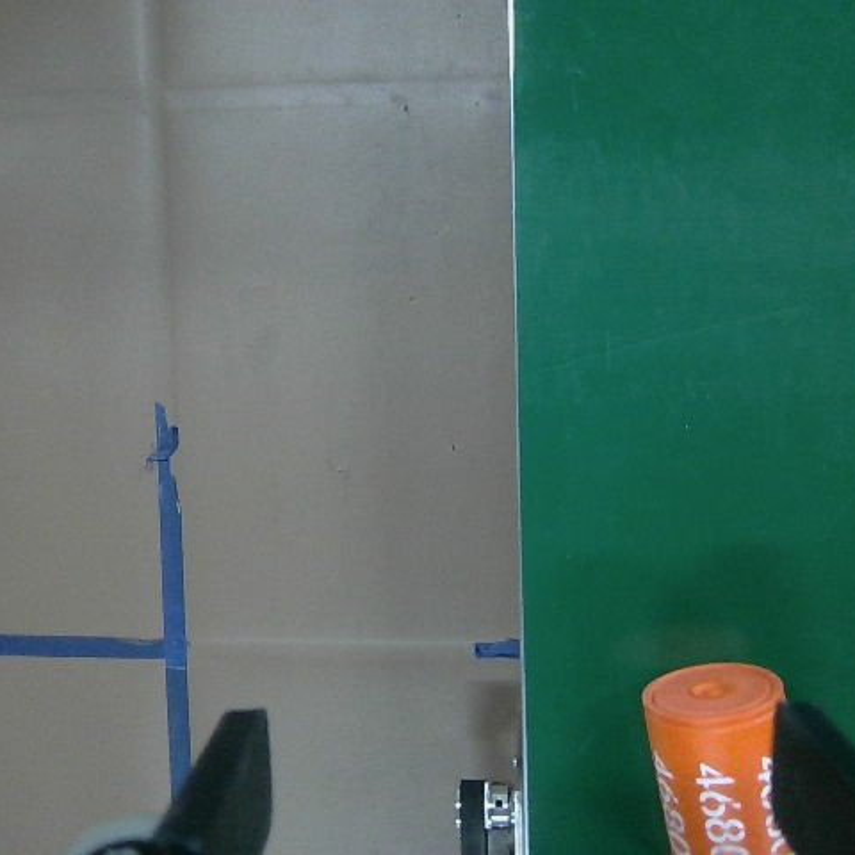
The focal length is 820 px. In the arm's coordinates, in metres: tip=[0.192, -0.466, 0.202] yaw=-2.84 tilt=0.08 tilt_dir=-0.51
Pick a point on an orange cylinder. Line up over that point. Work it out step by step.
Orange cylinder: pixel (708, 713)
Going straight down, the gripper lands at: (513, 581)
Gap right in the picture ≈ 0.056 m
Gap up in the picture ≈ -0.028 m
Picture right, in the arm's axes = (cos(yaw), sin(yaw)) = (cos(-2.84), sin(-2.84)) = (-0.955, -0.297)
Picture up, in the arm's axes = (-sin(yaw), cos(yaw)) = (0.297, -0.955)
Move = gap right · picture right + gap up · picture up = 0.056 · (-0.955, -0.297) + (-0.028) · (0.297, -0.955) = (-0.062, 0.010) m
Goal = tip + move = (0.192, -0.466) + (-0.062, 0.010) = (0.130, -0.456) m
Length of the move = √((-0.062)² + 0.010²) = 0.063 m
Already lined up (within 0.02 m)? 0.063 ≥ 0.02, so no
